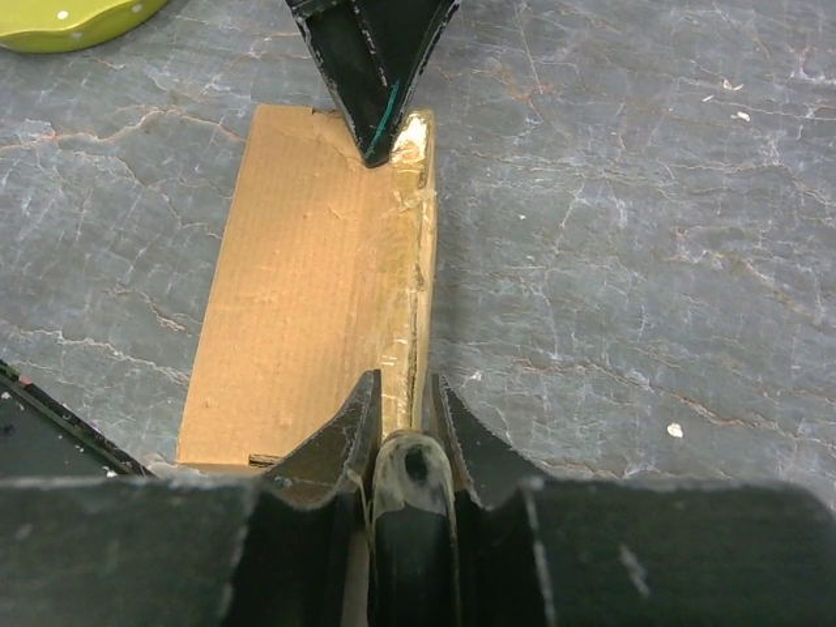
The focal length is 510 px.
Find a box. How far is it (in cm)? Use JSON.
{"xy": [315, 289], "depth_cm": 22.8}
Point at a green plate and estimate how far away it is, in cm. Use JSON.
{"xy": [79, 20], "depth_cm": 33.4}
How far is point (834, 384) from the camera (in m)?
0.249
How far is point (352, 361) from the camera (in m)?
0.213
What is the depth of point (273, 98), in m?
0.330
